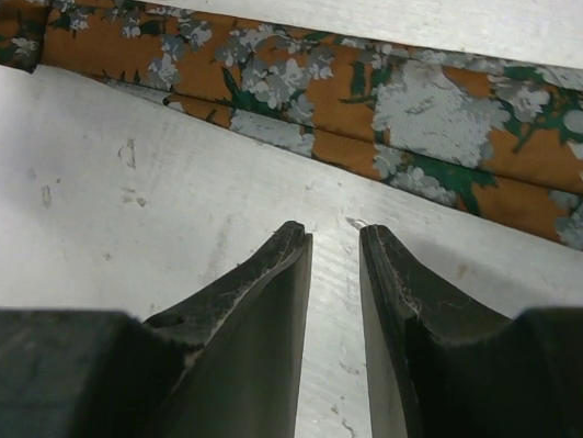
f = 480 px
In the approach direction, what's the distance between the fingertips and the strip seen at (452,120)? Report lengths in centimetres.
3.8
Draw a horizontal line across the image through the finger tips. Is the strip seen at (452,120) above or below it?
above
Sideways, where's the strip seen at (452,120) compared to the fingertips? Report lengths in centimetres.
right 4.1
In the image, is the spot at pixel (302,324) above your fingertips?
no
